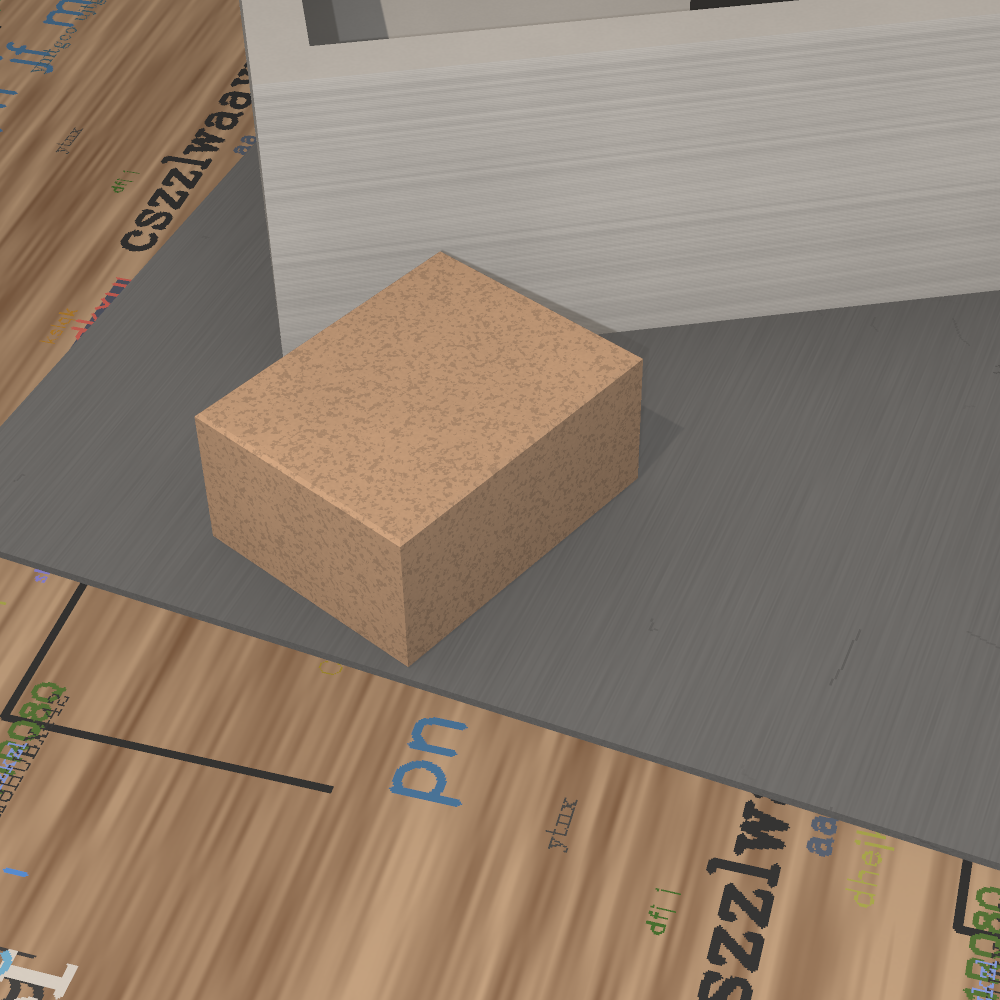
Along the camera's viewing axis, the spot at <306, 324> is 18.0 inches out.
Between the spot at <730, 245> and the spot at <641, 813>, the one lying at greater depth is the spot at <730, 245>.
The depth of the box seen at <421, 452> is 15.4 inches.
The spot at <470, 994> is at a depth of 13.6 inches.
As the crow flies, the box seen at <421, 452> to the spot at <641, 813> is 3.2 inches.
